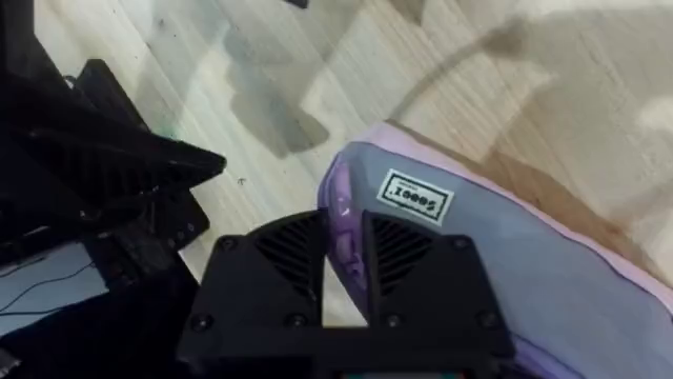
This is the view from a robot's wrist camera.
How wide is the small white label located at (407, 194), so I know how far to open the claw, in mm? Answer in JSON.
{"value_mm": 19}
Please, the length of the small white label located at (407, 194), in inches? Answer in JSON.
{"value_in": 1.6}
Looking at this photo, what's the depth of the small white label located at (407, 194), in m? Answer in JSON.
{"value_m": 0.225}
